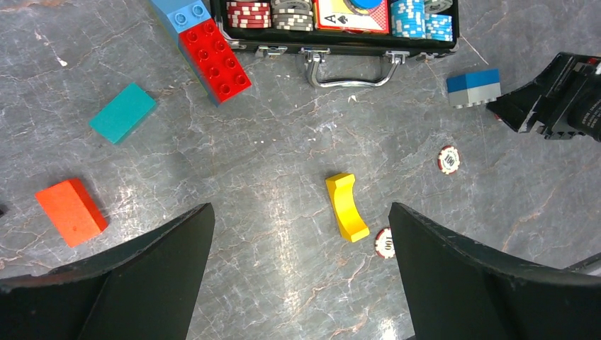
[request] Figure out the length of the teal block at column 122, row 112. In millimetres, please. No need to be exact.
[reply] Roughly 50 millimeters
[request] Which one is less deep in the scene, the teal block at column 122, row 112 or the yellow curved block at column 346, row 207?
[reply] The teal block
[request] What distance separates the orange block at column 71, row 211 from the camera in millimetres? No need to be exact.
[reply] Roughly 246 millimeters
